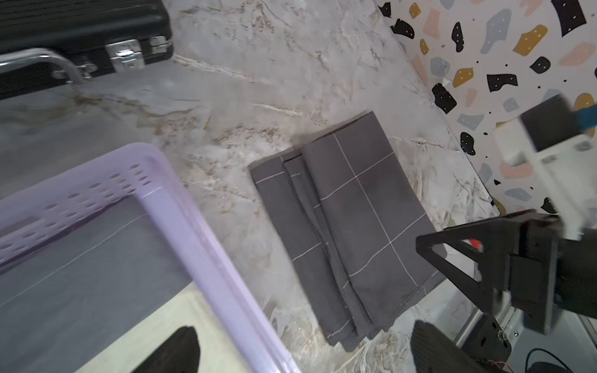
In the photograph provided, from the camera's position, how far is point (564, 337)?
18.02 inches

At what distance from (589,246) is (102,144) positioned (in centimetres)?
40.5

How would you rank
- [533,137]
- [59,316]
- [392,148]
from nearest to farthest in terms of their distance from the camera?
1. [533,137]
2. [59,316]
3. [392,148]

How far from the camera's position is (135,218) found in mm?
257

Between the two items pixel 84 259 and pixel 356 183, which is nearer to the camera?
pixel 84 259

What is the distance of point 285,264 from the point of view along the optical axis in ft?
1.010

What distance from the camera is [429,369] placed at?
0.080m

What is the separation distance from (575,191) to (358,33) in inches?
14.09

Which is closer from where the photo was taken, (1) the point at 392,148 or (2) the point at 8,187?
(2) the point at 8,187

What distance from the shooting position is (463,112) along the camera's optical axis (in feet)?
1.588

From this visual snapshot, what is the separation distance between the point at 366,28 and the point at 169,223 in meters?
0.405

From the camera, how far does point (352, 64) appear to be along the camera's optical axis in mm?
398

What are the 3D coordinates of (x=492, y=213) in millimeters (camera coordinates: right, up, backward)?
(353, -46, -452)

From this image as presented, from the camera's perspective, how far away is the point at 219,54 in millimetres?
326

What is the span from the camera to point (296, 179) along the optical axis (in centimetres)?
32.9

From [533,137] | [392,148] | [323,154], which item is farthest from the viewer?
[392,148]

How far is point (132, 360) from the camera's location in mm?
235

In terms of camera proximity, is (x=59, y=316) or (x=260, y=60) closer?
(x=59, y=316)

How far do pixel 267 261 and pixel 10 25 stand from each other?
29.0 centimetres

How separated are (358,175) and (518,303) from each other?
220 millimetres

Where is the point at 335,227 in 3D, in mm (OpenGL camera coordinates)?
(48, -50, -330)

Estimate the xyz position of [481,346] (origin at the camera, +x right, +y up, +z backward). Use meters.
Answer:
(0.277, -0.226, -0.373)

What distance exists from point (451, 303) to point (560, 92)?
341 millimetres
